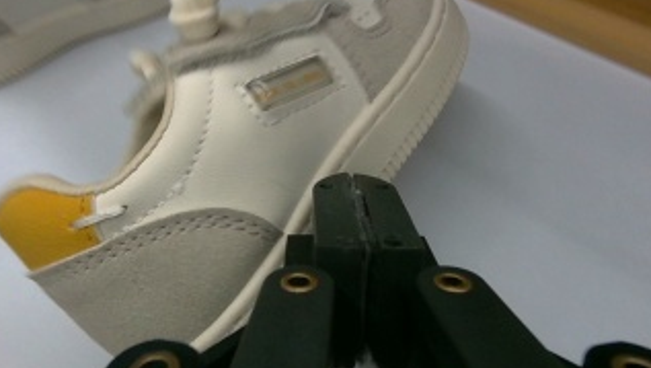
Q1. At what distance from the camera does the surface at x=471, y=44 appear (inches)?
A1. 8.9 inches.

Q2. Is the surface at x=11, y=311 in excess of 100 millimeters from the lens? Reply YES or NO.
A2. YES.

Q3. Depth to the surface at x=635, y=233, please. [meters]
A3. 0.164 meters.

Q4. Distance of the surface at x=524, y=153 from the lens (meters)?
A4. 0.186 meters.

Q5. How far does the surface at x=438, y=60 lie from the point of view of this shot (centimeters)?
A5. 14.9 centimeters.

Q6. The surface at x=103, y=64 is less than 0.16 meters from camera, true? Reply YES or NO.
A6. NO.

